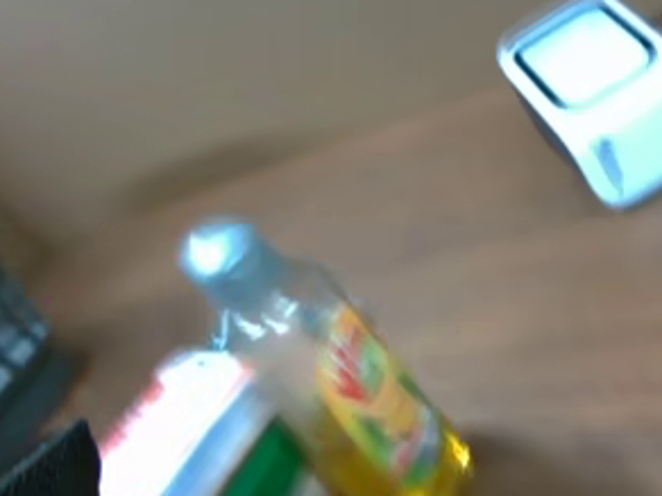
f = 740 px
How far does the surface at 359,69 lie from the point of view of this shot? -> 711 millimeters
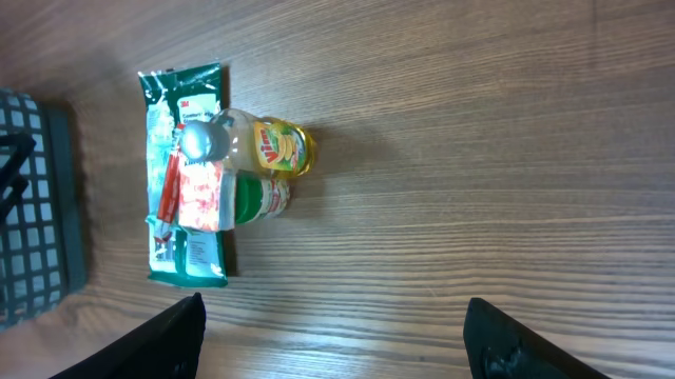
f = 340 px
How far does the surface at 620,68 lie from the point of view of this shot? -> 283 millimeters
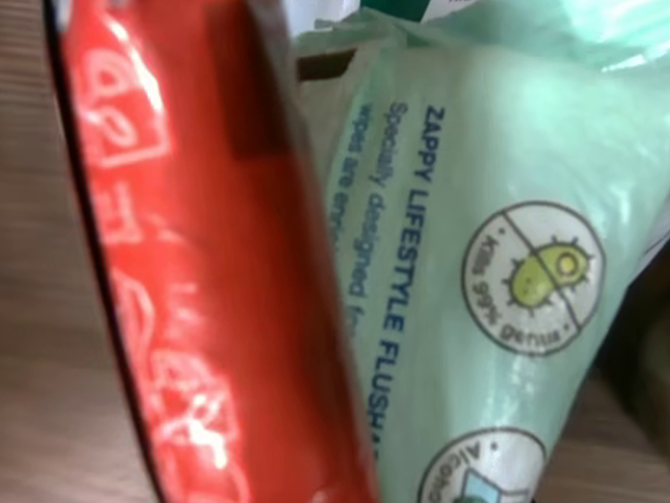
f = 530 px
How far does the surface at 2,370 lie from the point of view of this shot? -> 203 millimeters
